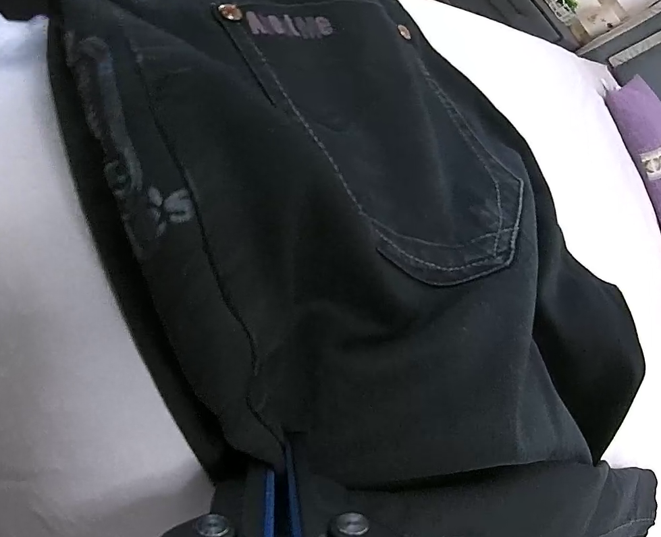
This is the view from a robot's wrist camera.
Prompt: What distance is the point at column 112, row 257 from the camera at? I need it in meters.
Response: 0.116 meters

Prompt: What's the spatial distance between the point at column 306, row 19 and the point at column 556, row 121? I need it in meters.
Response: 0.407 meters

Prompt: What's the depth to the point at column 81, row 511? I need it in meters.
Response: 0.088 meters

Prompt: Order the point at column 527, row 24 and the point at column 306, row 19 by distance to the camera: which is closest?
Response: the point at column 306, row 19

Prompt: distance from camera to the point at column 556, row 121? I need it in meters.
Response: 0.450 meters

